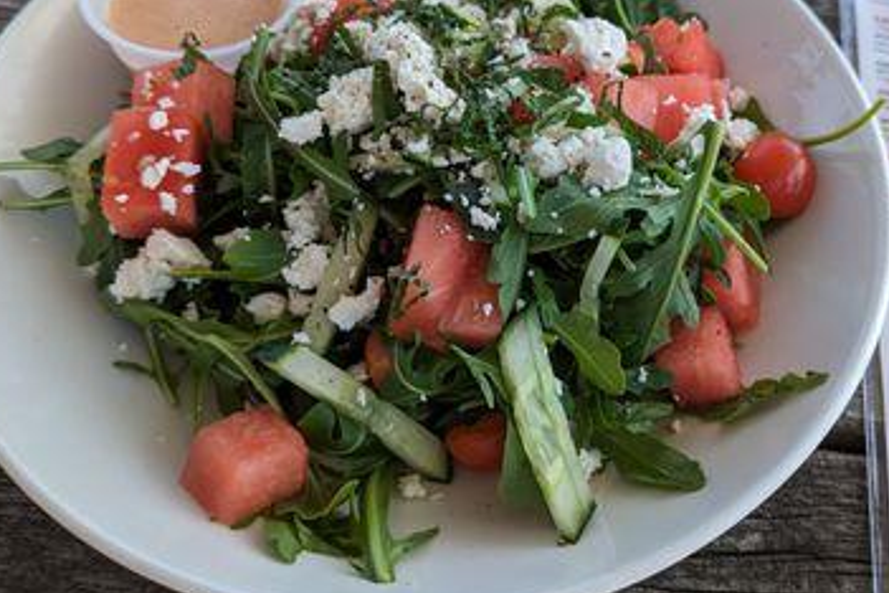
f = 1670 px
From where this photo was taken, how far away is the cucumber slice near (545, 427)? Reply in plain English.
Maybe 46 centimetres.
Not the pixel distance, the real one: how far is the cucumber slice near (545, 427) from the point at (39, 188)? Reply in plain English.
The distance is about 18 centimetres.
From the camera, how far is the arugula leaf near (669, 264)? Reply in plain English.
Approximately 48 centimetres.
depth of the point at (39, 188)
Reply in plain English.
Close to 52 centimetres.
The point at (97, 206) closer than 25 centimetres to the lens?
No
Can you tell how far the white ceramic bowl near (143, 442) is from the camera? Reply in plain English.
About 48 centimetres.
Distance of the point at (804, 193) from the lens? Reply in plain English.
53 centimetres, roughly.
